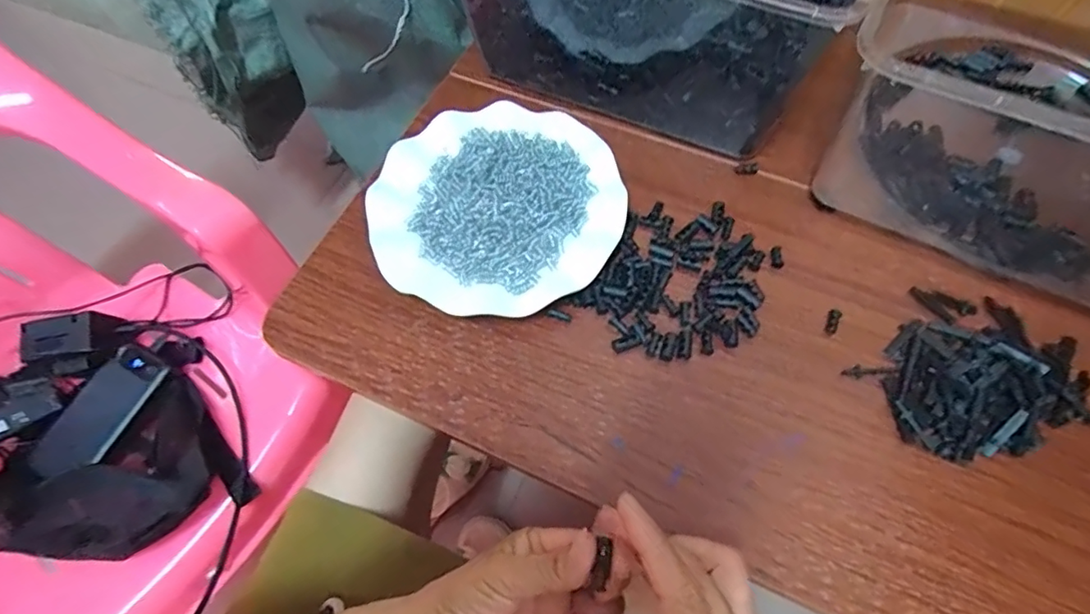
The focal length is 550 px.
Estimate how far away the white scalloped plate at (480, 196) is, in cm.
41.7
